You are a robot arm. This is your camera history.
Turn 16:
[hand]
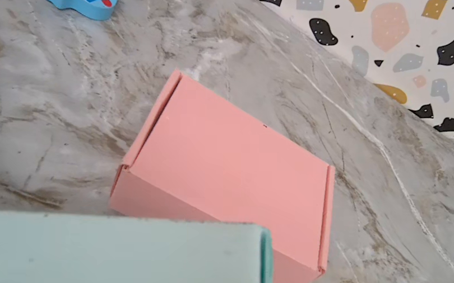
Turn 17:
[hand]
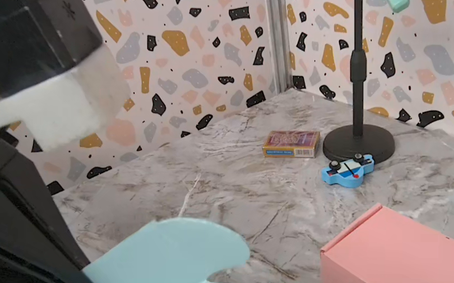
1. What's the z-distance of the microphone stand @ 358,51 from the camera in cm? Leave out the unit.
54.9
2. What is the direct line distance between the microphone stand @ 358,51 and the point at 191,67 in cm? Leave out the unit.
39.6
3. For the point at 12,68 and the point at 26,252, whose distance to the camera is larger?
point at 26,252
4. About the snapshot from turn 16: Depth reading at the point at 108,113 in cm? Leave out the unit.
30.5
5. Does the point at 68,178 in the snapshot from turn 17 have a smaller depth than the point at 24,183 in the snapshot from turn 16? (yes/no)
no
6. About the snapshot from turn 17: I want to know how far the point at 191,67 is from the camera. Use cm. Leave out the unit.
84.1
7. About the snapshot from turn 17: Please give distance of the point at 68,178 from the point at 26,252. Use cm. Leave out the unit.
64.2
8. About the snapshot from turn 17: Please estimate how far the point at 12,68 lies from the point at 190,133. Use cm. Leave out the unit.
67.1
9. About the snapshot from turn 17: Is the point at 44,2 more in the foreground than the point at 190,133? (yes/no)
yes
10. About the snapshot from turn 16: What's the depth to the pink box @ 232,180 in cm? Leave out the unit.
26.3
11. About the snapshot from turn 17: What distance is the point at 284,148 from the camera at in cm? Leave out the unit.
63.3
